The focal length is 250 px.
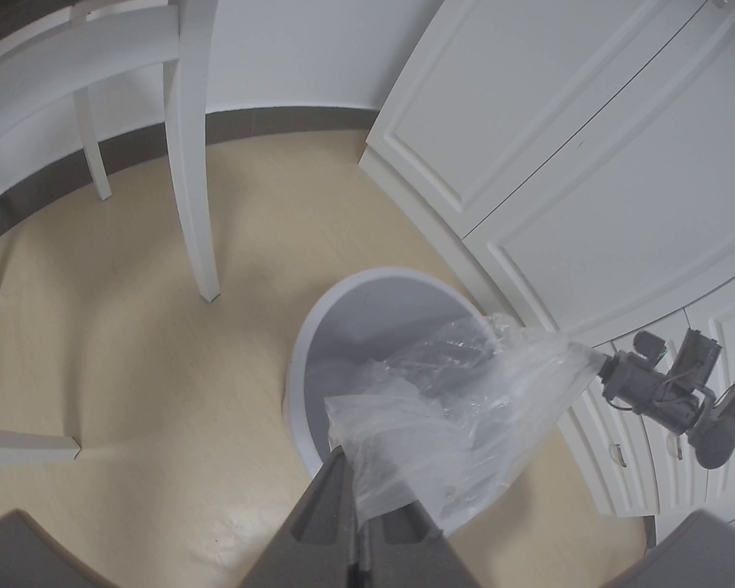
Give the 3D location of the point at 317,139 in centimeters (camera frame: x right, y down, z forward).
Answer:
(-15.8, -51.1, 74.6)

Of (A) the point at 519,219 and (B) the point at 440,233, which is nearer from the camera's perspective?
(A) the point at 519,219

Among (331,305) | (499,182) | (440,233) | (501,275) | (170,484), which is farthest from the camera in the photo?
(440,233)

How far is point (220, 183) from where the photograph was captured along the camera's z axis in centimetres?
50.0

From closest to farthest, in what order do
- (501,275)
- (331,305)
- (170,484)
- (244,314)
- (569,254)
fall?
(331,305) < (170,484) < (244,314) < (569,254) < (501,275)

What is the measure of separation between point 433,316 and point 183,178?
0.289 metres

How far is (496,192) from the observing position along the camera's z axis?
0.505 metres

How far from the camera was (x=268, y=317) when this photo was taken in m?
0.404

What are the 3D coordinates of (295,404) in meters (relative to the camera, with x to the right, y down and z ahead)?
(-0.044, 0.067, 0.138)

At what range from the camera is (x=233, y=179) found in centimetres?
52.0

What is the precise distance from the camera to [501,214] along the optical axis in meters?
0.518

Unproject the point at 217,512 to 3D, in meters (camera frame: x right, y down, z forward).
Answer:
(-0.203, 0.292, 0.225)

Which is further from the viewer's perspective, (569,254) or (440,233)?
(440,233)

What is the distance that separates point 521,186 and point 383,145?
38.1 cm

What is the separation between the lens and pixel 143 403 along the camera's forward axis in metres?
0.254

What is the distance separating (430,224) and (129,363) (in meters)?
0.730

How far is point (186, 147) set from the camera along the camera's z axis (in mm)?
162

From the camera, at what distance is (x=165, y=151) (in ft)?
1.502

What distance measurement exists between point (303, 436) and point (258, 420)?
253 mm

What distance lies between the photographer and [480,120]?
1.497 ft

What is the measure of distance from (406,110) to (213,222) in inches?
20.76

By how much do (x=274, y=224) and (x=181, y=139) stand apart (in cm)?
35.9

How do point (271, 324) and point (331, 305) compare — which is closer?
point (331, 305)
